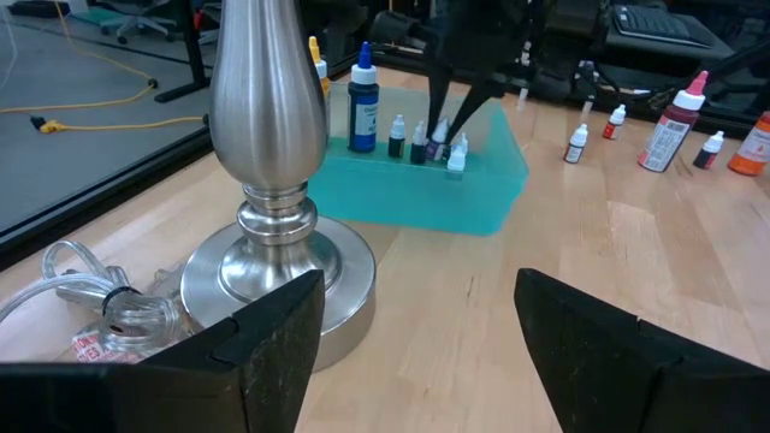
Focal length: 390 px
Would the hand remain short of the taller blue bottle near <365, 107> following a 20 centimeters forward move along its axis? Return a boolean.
true
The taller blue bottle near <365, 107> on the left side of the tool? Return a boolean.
true
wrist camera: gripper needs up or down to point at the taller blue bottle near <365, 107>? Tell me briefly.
Up from the camera's view.
